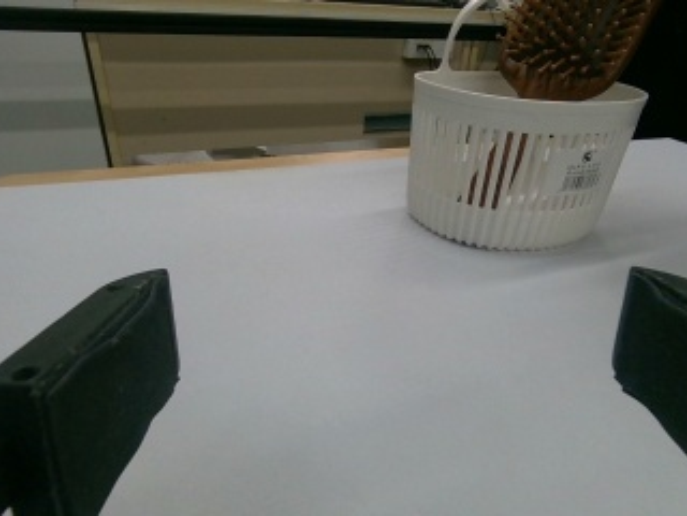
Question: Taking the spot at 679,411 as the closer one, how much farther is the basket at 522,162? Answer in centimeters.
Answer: 20.6

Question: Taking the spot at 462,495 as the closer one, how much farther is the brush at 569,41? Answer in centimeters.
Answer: 14.0

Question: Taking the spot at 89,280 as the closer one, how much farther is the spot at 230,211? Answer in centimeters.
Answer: 9.1

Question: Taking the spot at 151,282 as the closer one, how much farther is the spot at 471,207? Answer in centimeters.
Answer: 22.2

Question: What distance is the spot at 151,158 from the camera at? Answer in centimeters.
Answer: 138.0

